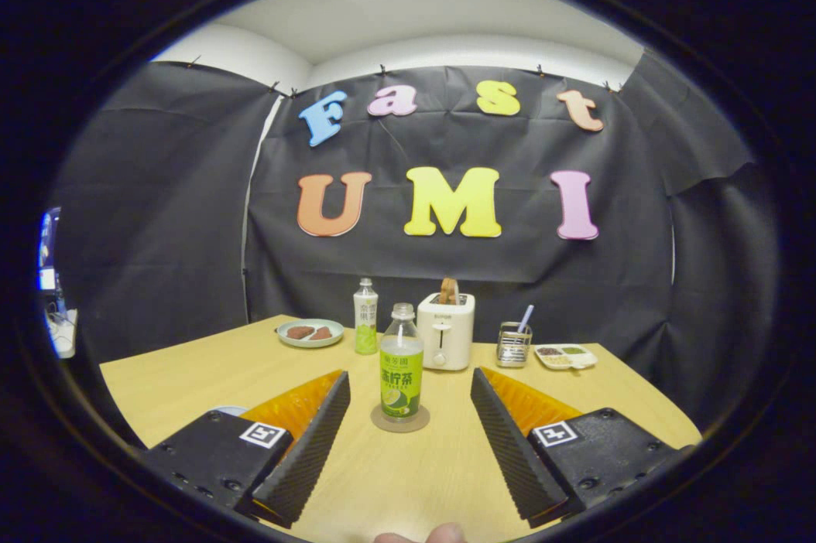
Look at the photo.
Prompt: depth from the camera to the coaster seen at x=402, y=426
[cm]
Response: Close to 29.4cm.

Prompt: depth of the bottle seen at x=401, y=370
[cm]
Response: Close to 29.3cm.

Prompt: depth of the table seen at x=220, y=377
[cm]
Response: Close to 32.6cm.

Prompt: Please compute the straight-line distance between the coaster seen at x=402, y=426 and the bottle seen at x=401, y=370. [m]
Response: It comes to 0.112m.

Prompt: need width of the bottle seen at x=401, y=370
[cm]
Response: roughly 5.4cm

